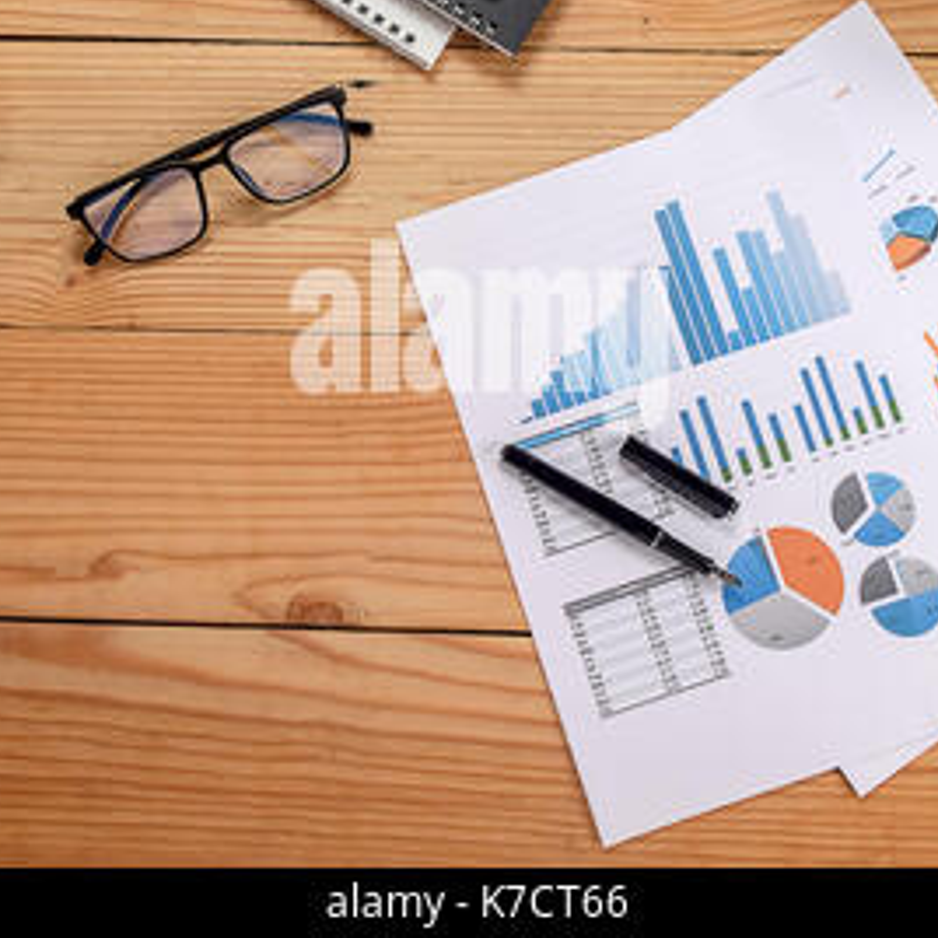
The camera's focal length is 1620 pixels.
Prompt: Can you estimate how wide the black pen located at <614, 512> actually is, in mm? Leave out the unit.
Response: 10

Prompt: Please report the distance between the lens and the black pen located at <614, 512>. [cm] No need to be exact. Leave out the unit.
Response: 72

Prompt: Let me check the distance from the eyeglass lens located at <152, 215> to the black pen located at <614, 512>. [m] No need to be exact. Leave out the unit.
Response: 0.25

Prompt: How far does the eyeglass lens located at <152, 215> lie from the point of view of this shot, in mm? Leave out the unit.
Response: 732

